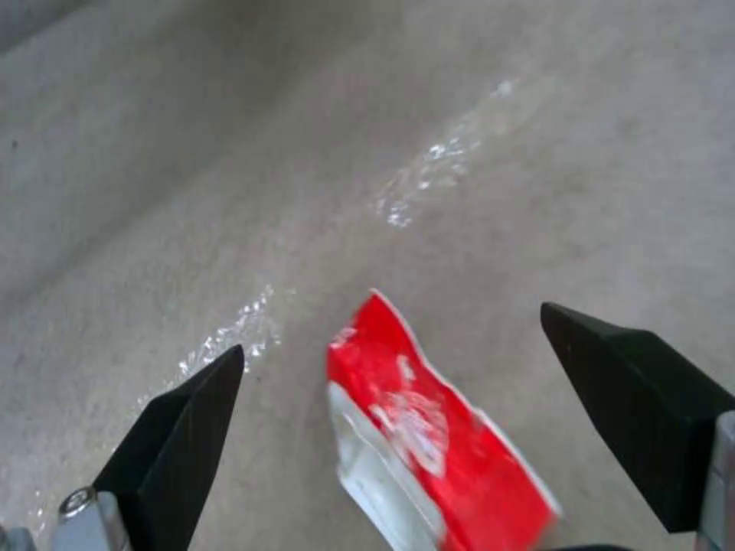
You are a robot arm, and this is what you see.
From the lens, the wrapper at [428, 435] is about 24.4 cm away.
From the lens, the spot at [458, 506] is about 22.5 cm away.
From the lens, the spot at [339, 342] is about 27.9 cm away.
From the lens, the spot at [368, 401] is about 25.6 cm away.
From the lens, the spot at [145, 427] is about 8.9 cm away.
